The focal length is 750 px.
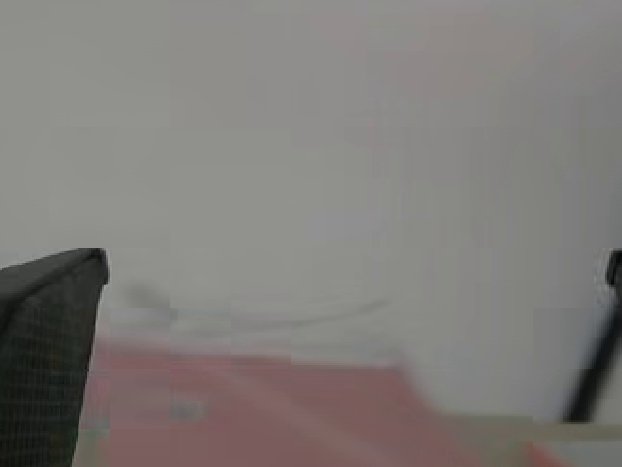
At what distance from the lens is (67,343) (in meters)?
0.09

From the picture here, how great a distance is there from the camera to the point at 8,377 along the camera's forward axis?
0.07 m

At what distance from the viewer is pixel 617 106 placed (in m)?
0.82

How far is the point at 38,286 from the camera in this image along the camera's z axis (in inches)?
3.16
